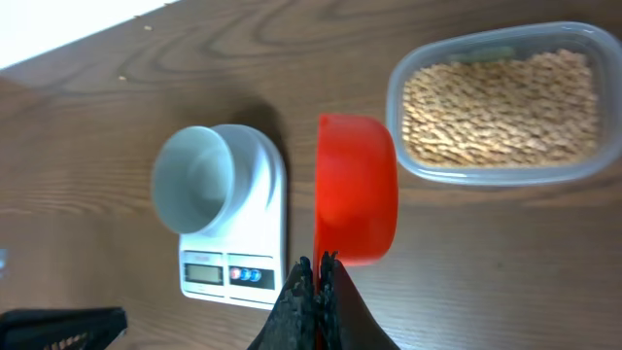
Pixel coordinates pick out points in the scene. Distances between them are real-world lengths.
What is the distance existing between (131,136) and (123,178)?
0.233ft

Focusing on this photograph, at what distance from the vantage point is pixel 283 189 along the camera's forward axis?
37.4cm

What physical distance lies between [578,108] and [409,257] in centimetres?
18.8

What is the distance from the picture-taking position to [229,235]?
38.4 centimetres

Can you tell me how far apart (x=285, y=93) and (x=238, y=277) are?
23.7cm

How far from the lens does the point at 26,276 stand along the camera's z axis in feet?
1.978

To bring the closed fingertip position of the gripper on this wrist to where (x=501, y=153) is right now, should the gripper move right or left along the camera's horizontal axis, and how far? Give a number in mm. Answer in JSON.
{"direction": "right", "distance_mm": 155}

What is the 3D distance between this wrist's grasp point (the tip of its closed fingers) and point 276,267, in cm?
27.5

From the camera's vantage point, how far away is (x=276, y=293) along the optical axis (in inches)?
14.05

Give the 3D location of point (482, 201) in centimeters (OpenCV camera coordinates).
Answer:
(16.6, 2.7, 29.8)

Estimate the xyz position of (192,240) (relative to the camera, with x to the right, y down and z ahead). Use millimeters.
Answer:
(-150, 88, 411)

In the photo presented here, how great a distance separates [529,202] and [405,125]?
0.433ft

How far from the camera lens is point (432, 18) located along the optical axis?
34.0 cm

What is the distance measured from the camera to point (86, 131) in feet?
1.911

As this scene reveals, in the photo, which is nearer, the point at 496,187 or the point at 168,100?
the point at 496,187

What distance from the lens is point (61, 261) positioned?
56.3 centimetres

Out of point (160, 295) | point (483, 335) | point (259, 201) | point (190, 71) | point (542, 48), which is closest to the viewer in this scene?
point (542, 48)

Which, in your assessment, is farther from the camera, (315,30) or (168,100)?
(168,100)

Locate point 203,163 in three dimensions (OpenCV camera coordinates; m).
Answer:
(-0.131, -0.012, 0.396)

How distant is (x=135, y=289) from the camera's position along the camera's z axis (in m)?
0.475

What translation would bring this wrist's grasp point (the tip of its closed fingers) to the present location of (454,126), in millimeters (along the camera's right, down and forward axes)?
(124, -74, 171)

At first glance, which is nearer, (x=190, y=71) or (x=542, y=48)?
(x=542, y=48)

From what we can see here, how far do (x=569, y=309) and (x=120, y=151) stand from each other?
62.2 centimetres

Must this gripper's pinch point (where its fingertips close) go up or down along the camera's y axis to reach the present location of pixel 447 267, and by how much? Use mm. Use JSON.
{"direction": "down", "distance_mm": 57}

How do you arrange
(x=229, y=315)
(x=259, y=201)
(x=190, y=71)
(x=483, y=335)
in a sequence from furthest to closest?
1. (x=190, y=71)
2. (x=229, y=315)
3. (x=259, y=201)
4. (x=483, y=335)

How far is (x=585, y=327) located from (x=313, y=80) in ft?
1.163

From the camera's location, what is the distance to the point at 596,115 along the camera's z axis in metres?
0.227
